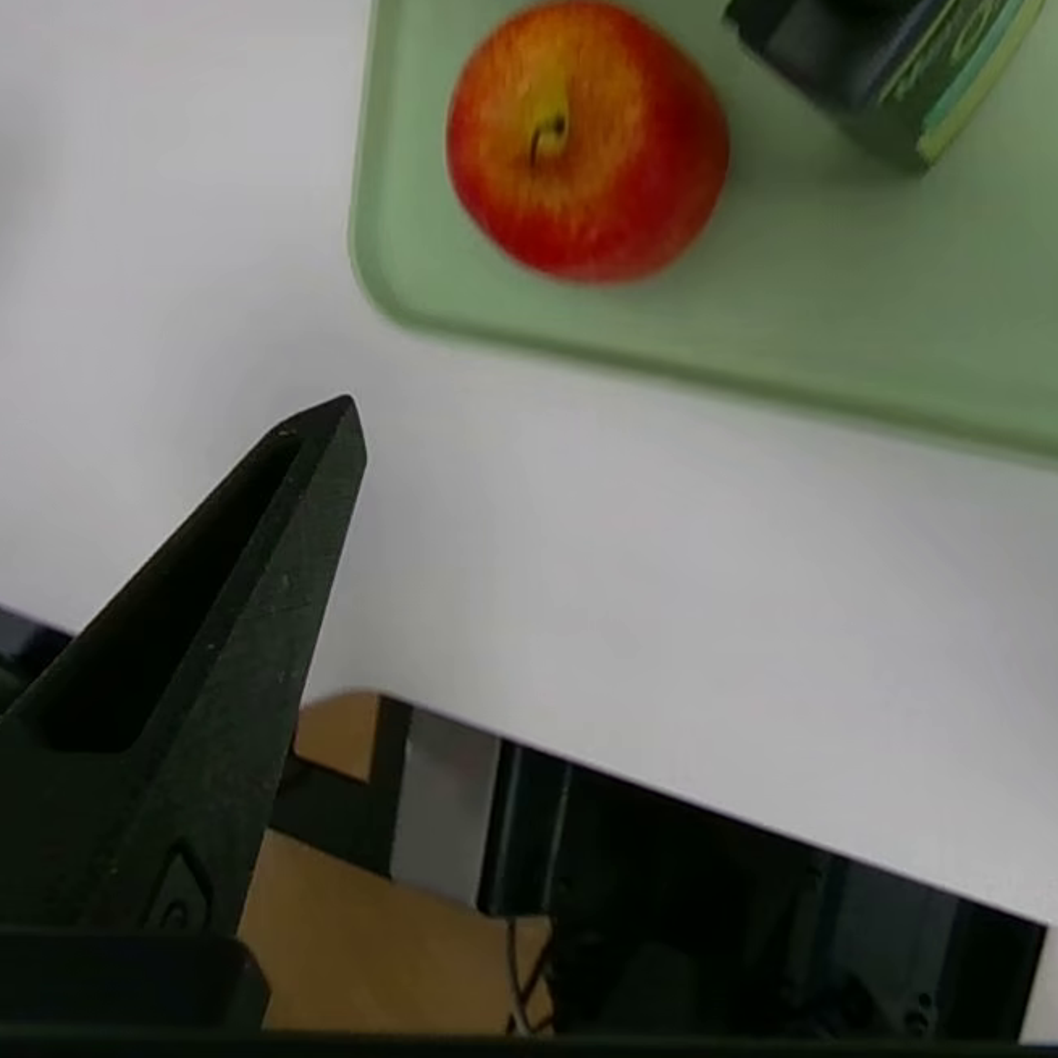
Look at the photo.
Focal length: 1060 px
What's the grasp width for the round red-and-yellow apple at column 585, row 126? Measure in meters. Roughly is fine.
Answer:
0.08 meters
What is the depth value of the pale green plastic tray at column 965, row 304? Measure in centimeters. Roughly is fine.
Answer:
31 centimeters
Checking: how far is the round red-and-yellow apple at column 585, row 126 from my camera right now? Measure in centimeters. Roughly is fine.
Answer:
28 centimeters
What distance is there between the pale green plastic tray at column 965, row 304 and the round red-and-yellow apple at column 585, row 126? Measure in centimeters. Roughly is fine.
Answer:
12 centimeters
